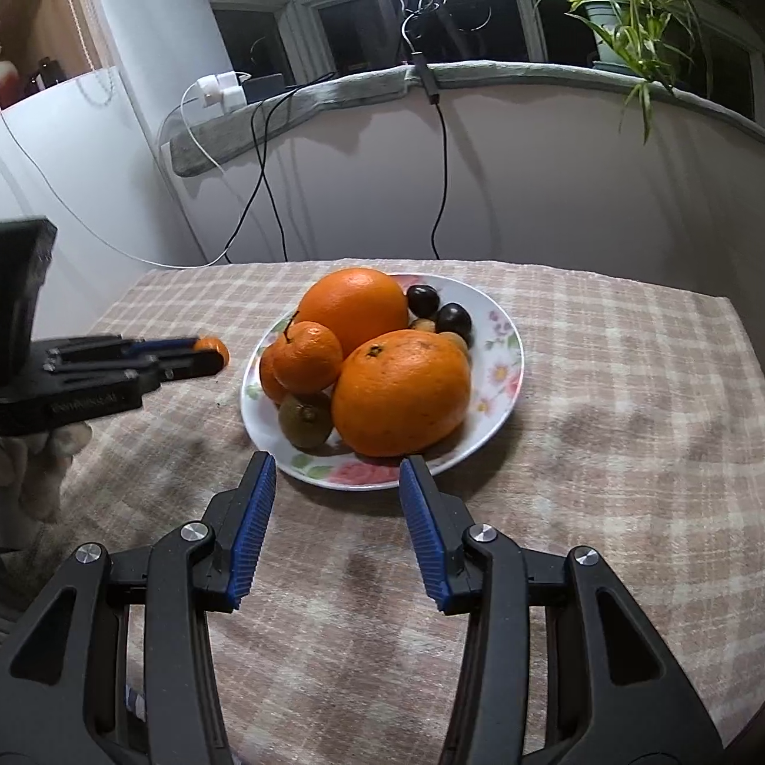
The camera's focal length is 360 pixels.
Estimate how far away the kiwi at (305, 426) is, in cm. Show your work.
Real size ≈ 3.1 cm
Endpoints: (303, 395), (307, 452)
Apparent size = √((307 - 303)² + (452 - 395)²) = 57 px
Depth = focal length × real size / apparent size = 360 × 3.1 / 57 = 19.6 cm
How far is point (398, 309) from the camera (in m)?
0.223
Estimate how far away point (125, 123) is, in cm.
44.1
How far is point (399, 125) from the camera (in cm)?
36.9
